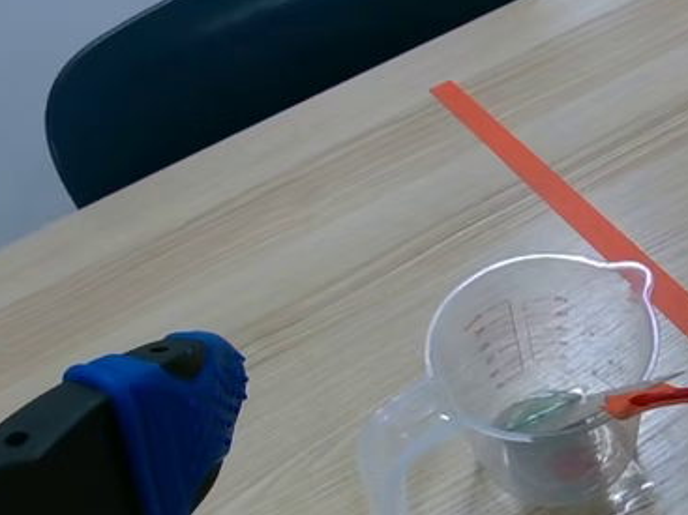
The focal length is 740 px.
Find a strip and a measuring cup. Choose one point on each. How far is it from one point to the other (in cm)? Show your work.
Strip: at (677, 302), depth ≈ 39.8 cm
Measuring cup: at (538, 328), depth ≈ 34.8 cm
Offset across the image ≈ 8.3 cm
Depth offset = 39.8 - 34.8 = 5.0 cm
Distance = √(offset across the image² + depth offset²) = √(8.3² + 5.0²) = 9.7 cm
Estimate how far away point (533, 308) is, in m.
0.339
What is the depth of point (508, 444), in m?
0.280
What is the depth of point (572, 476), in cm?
31.0
